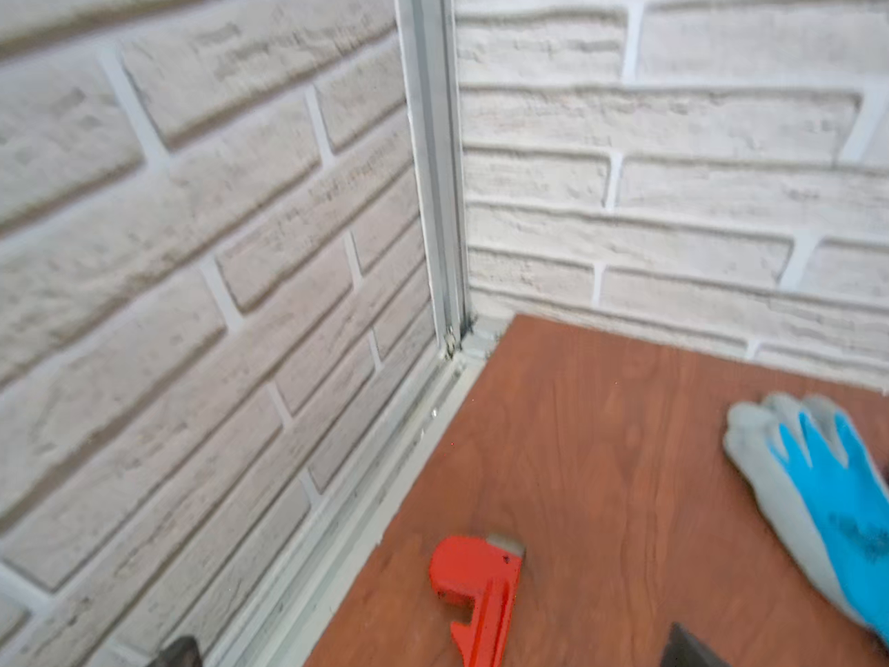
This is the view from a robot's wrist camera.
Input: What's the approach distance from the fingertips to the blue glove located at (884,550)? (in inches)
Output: 6.0
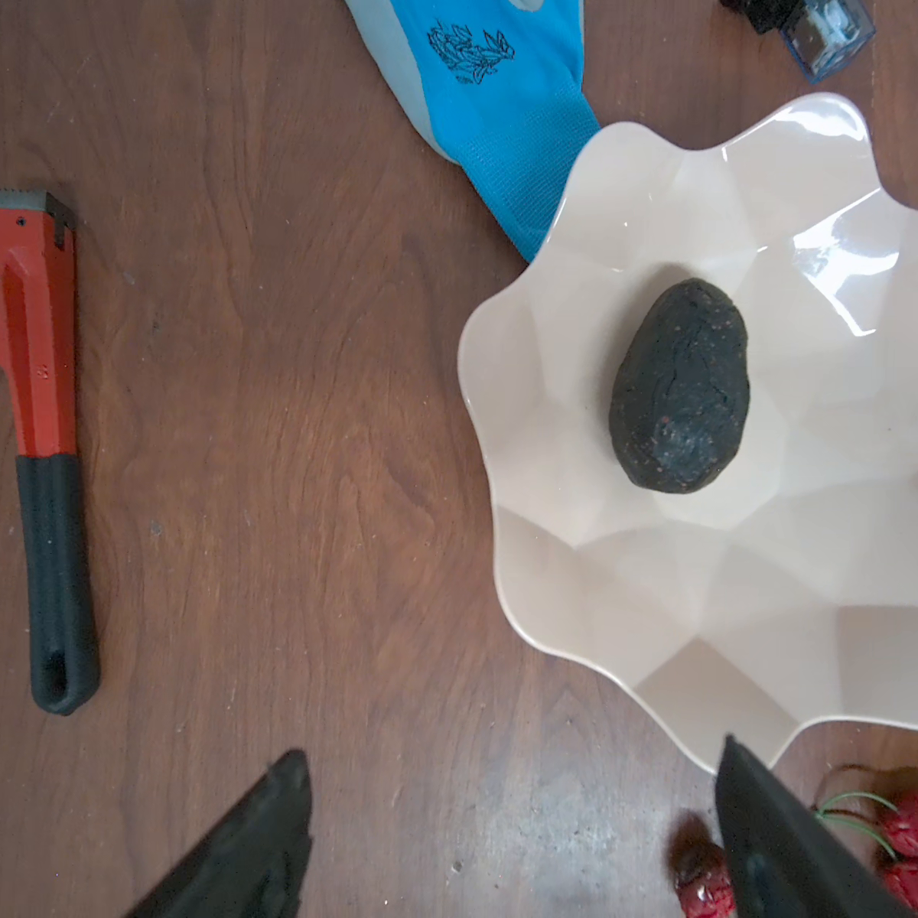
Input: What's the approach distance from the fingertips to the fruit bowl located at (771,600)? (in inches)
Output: 5.0
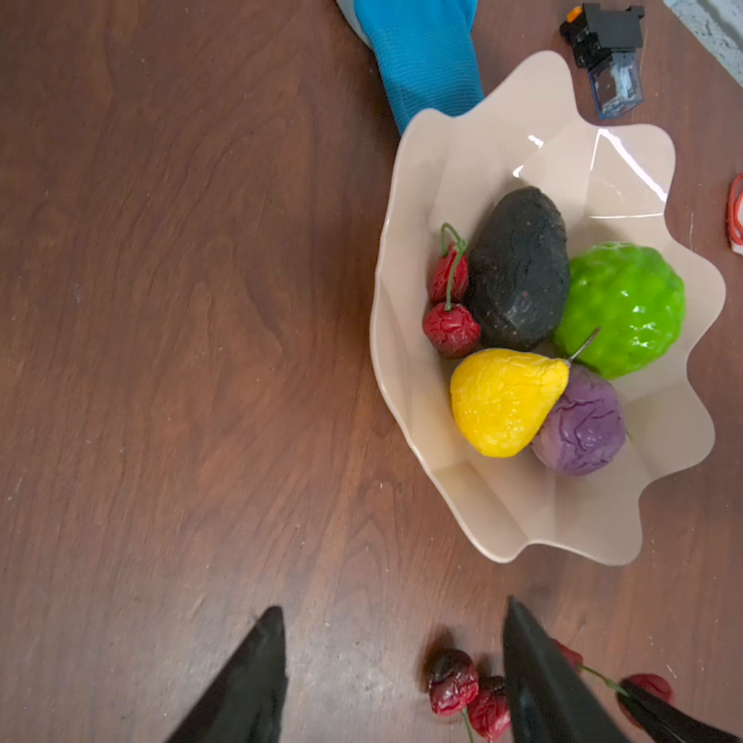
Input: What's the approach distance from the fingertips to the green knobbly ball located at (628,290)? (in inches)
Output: 6.4
